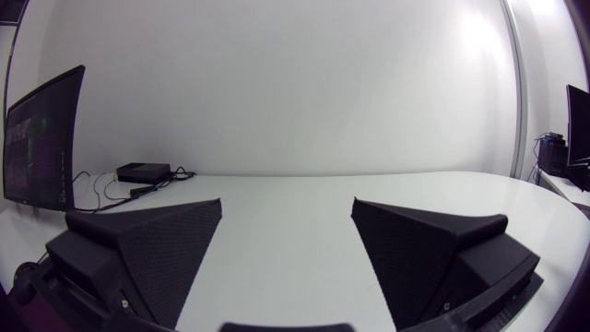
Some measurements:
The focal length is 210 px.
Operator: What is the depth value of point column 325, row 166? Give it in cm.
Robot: 79.0
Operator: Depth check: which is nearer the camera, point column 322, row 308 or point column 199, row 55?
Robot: point column 322, row 308
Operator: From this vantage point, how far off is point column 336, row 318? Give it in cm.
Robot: 19.8
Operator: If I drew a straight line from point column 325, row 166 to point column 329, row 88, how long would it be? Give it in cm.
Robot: 29.5
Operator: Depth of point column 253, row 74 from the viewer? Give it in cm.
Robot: 73.0
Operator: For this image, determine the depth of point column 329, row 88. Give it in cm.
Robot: 73.1
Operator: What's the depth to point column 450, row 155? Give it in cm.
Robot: 76.0
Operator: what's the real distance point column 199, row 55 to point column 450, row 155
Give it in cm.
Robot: 118.2
